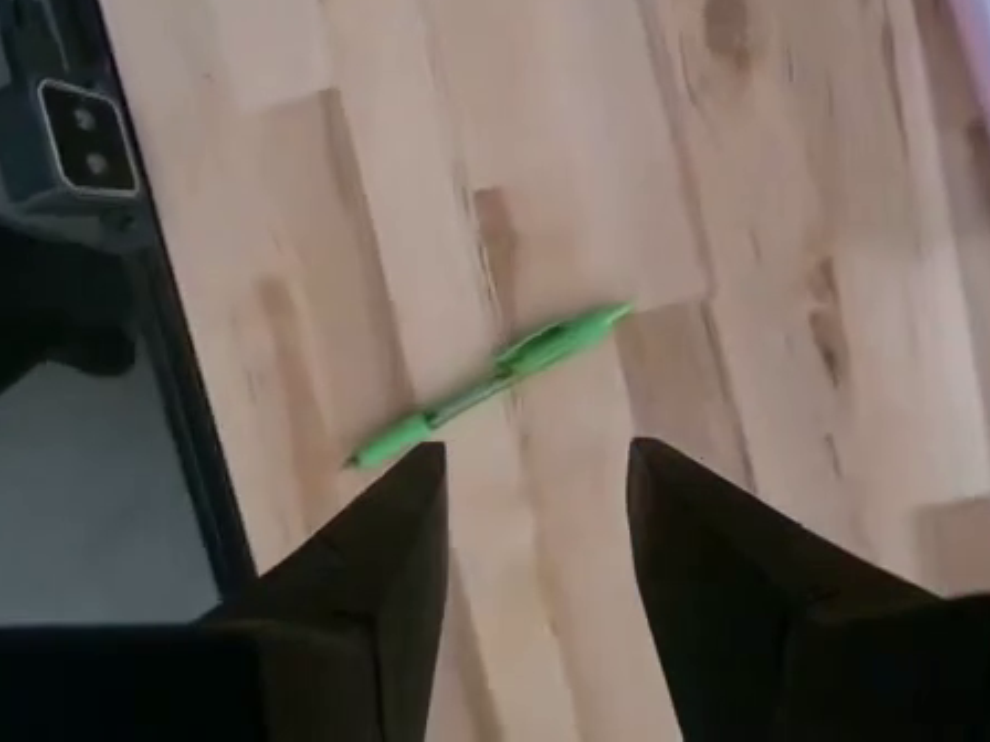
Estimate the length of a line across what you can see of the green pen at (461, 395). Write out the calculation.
Physical size ~ 13.7 cm
Endpoints: (345, 462), (625, 302)
Apparent size = sqrt((625 - 345)**2 + (462 - 302)**2) = 322 px
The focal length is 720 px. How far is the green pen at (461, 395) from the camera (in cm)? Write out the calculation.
Depth = focal length * physical size / apparent size = 720 * 13.7 / 322 = 30.6 cm
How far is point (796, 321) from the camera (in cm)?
28.4
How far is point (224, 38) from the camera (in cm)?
30.3
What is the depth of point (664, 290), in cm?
29.0
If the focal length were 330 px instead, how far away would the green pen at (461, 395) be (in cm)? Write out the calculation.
Depth = focal length * physical size / apparent size = 330 * 13.7 / 322 = 14.0 cm
